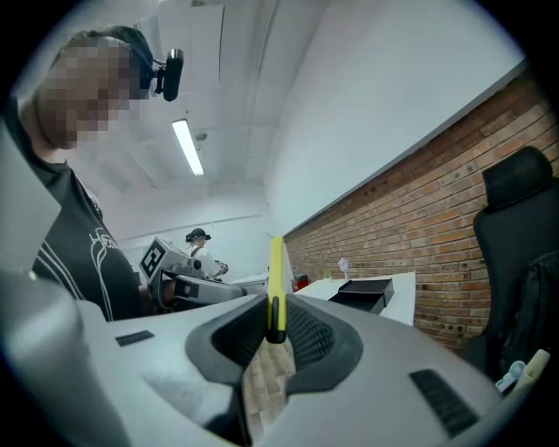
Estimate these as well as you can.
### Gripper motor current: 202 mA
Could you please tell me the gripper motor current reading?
202 mA

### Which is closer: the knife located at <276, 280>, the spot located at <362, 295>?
the knife

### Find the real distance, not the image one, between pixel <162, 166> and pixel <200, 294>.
316.8 cm

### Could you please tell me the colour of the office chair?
Black

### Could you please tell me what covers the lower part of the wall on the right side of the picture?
It is covered in reddish-brown brickwork.

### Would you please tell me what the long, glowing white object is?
A ceiling light

